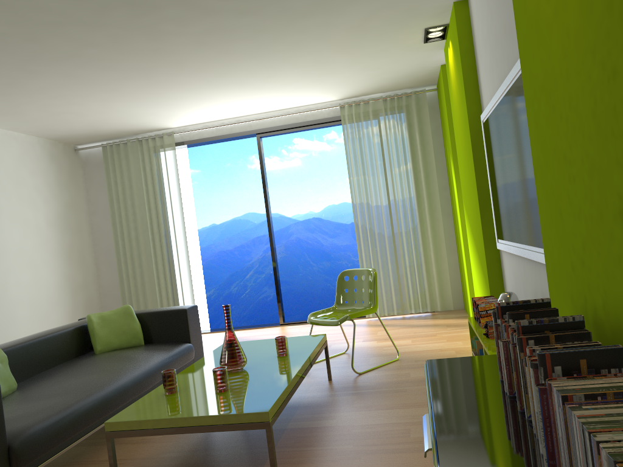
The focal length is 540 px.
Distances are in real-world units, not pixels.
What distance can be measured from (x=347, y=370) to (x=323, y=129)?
928cm

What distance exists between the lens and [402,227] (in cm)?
633

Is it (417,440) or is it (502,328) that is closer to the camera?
(502,328)

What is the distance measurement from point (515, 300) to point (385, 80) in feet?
11.8

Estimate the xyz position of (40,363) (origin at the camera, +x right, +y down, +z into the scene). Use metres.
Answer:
(-1.90, 0.91, 3.79)

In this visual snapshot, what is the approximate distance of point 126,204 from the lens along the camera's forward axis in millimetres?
6965

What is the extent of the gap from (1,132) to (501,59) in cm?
520

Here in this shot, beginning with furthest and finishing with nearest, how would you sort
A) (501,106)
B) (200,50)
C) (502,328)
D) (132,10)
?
(200,50)
(132,10)
(501,106)
(502,328)

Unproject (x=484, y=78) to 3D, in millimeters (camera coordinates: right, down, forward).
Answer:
(1152, -1030, 3590)

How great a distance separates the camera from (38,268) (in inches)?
240

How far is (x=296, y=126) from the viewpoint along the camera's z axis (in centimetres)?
663

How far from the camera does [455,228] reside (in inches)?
244

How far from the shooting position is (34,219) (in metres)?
6.13

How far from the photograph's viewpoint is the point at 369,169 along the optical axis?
6.36m

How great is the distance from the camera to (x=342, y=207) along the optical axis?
504 inches

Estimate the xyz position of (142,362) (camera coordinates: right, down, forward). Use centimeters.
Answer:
(-118, 90, 377)

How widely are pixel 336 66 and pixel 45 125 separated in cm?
326

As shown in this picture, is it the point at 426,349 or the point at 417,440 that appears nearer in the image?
the point at 417,440

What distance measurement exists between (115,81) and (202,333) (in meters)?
3.44

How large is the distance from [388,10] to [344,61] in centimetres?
109

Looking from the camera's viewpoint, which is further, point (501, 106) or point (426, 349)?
point (426, 349)

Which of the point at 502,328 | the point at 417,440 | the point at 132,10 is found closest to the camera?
the point at 502,328

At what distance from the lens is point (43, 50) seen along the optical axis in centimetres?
382
